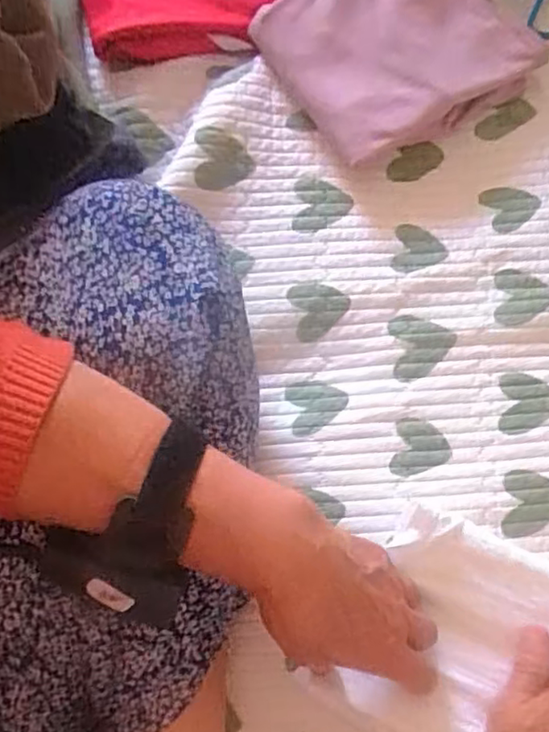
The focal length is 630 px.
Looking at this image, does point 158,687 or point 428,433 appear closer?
point 158,687

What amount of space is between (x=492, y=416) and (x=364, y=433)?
95mm

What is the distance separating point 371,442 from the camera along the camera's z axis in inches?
17.59

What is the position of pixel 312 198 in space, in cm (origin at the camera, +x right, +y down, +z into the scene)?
(3.4, -12.7, 51.6)

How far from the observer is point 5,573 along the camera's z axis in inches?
12.98

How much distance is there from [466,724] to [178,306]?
321mm

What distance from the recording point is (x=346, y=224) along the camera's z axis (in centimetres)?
50.5

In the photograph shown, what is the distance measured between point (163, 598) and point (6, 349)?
14.1 centimetres

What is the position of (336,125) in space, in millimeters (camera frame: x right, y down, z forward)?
(52, -179, 508)

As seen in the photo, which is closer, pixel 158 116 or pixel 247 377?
pixel 247 377

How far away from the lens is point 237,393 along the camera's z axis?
37.9cm

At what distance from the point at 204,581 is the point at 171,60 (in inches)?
16.64

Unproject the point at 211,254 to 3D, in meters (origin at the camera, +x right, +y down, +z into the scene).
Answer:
(-0.034, -0.061, 0.389)

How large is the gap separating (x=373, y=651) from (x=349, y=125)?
0.38 meters

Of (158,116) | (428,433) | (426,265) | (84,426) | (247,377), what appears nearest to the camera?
(84,426)

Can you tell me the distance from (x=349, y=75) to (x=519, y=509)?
356 mm

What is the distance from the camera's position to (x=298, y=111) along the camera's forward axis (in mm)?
540

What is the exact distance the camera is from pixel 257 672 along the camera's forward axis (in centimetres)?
41.2

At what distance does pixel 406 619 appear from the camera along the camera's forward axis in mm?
348

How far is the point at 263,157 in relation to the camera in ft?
1.74

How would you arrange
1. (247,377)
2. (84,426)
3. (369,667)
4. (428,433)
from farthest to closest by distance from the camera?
(428,433), (247,377), (369,667), (84,426)

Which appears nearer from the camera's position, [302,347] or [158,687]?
[158,687]

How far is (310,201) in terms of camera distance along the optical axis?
1.690ft
